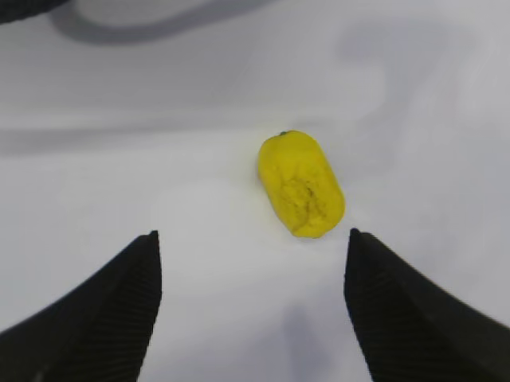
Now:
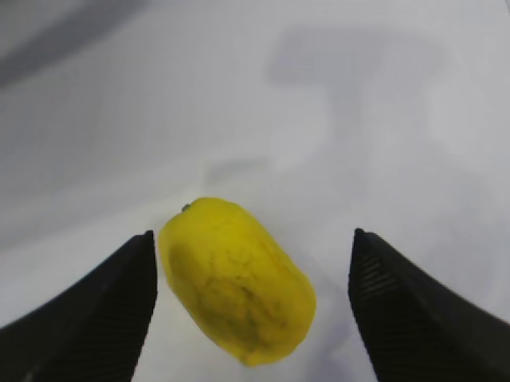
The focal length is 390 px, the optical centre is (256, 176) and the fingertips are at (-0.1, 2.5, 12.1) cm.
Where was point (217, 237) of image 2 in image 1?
[302, 155]
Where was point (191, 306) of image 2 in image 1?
[275, 190]
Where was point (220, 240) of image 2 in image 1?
[303, 157]
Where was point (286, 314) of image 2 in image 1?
[327, 211]
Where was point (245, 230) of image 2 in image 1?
[317, 156]
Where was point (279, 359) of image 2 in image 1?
[314, 236]
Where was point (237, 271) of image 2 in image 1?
[308, 178]
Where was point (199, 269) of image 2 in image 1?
[288, 170]
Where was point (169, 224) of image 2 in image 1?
[272, 140]
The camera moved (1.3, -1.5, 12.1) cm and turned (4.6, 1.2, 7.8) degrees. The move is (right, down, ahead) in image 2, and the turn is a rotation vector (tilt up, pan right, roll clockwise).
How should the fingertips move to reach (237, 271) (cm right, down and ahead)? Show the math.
In image 1: (308, 178)
Lens distortion: small
Without the rotation = (308, 178) rotated by (-4.6, -1.2, -7.8) degrees = (302, 203)
Shift in y = 203 - 271 = -68 px
Pixels from centre = 203 - 176 = 27 px
Depth = (focal length × move down - pixels from centre × move ahead) / shift = (390 × (-1.5) - 27 × 12.1) / (-68) = (-585 - 326.7) / (-68) = -911.7 / (-68) = 13.4 cm
Right of the camera = (x - centre x) × depth / focal length = (237 - 256) × 13.4 / 390 = -0.7 cm
Down from the camera = (y - centre y) × depth / focal length = (271 - 176) × 13.4 / 390 = 3.3 cm
From the fingertips = (right, down, depth) - fingertips = (-0.7, 3.3, 13.4) - (-0.1, 2.5, 12.1) = (-0.6, 0.8, 1.3) cm
Would closing now pinch that exact spot? maybe
